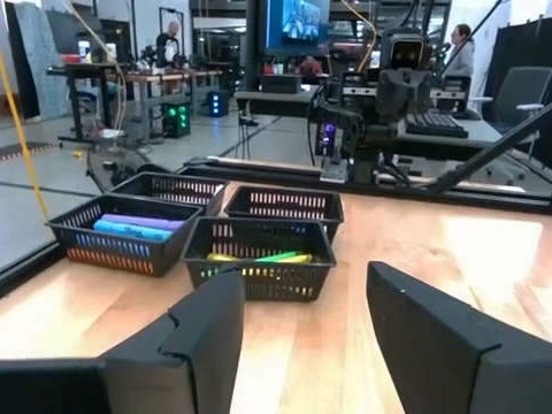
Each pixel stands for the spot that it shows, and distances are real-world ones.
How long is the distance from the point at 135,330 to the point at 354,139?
52.6 centimetres

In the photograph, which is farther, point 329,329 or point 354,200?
point 354,200

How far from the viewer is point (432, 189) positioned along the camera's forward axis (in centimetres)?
70.3

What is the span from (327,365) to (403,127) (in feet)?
2.86

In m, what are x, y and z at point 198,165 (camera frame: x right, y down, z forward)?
(-0.169, -0.091, 0.808)

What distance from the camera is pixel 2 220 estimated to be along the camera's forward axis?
2431 mm

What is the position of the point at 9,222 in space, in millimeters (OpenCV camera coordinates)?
(-1763, 103, 2402)

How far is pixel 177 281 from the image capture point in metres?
0.42

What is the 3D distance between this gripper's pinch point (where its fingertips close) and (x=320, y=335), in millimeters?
259

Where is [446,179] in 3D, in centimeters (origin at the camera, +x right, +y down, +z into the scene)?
(31.6, -5.0, 69.6)

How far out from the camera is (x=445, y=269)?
0.47 metres

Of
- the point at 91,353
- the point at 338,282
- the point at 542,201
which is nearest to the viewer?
the point at 91,353

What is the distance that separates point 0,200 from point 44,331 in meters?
3.03

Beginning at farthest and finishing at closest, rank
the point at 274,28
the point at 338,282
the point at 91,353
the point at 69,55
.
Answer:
the point at 69,55
the point at 274,28
the point at 338,282
the point at 91,353

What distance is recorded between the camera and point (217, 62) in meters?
4.93

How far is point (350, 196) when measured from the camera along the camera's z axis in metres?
0.72

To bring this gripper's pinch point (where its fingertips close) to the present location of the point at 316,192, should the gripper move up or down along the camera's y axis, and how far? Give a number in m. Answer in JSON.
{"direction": "up", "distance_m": 0.042}

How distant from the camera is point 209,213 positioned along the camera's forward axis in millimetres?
520

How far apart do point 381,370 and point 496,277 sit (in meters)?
0.24

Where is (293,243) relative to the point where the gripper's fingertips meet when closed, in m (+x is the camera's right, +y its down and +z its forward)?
(0.015, 0.026, 0.364)

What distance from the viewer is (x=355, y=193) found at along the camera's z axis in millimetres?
727

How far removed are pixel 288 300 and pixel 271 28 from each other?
90.2cm

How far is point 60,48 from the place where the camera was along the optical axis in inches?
147.04

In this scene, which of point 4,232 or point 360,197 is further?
point 4,232

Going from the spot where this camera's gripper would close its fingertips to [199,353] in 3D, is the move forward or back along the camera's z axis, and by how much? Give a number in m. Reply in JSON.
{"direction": "back", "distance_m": 0.047}

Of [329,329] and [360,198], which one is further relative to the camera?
[360,198]

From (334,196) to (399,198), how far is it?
216 mm
